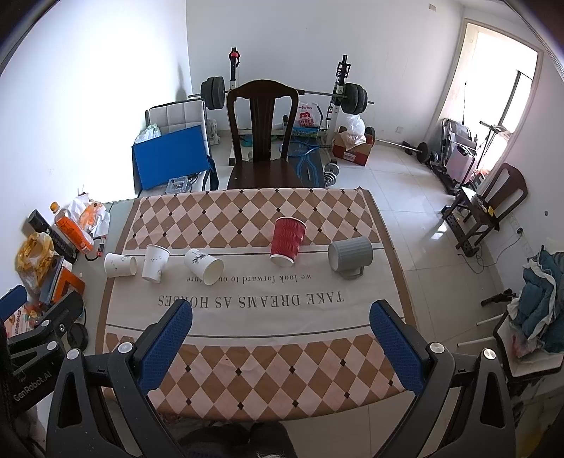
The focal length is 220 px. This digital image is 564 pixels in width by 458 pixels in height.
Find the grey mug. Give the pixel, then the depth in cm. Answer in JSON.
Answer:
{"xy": [349, 254], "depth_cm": 54.3}

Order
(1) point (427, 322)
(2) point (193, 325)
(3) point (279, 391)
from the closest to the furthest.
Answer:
(3) point (279, 391) → (2) point (193, 325) → (1) point (427, 322)

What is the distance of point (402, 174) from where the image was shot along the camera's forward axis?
2.204m

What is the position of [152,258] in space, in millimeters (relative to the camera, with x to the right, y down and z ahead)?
(-344, 50, 514)

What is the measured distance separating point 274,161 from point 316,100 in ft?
3.994

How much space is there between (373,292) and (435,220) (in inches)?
72.49

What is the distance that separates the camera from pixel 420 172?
2.306 meters

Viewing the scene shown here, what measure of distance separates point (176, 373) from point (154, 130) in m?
1.356

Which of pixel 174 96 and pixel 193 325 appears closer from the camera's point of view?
pixel 193 325

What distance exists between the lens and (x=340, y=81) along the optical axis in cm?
163.5

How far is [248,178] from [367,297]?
1.053 meters

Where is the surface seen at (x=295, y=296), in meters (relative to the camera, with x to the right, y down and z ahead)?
(0.040, 0.149, 0.552)

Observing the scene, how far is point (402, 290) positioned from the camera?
57.0cm

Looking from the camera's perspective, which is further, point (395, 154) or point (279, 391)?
point (395, 154)

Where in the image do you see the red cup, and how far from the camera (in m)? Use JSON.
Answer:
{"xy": [287, 240], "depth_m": 0.567}

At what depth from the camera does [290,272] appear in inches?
23.26

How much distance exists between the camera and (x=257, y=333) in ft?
1.609

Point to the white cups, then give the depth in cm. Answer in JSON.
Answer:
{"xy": [119, 265], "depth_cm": 49.6}

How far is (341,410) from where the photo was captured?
0.382m

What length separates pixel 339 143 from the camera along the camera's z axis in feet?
6.897
